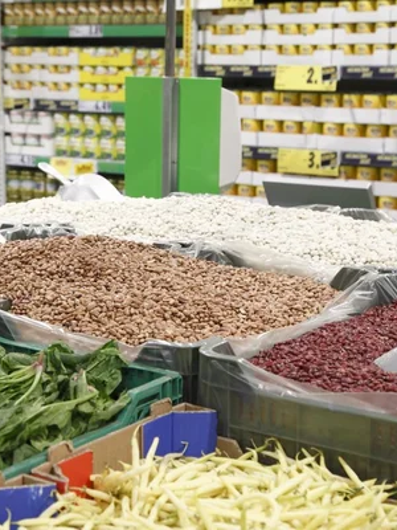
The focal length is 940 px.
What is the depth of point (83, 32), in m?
5.332
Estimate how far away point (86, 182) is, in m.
3.816
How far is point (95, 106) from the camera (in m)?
5.344
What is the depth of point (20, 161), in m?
5.803
